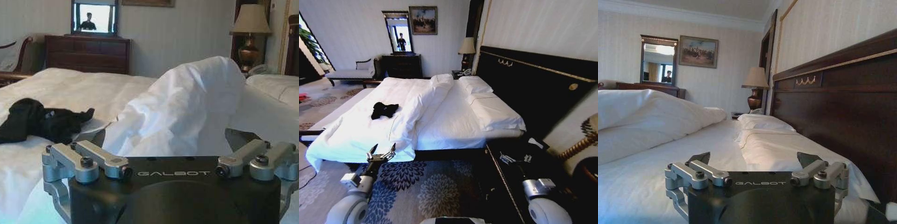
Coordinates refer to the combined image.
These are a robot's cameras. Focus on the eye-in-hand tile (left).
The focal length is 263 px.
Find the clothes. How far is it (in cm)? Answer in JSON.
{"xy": [40, 120], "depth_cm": 83.7}
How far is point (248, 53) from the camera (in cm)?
277.1
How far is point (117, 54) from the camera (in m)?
3.610
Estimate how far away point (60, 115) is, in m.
0.871
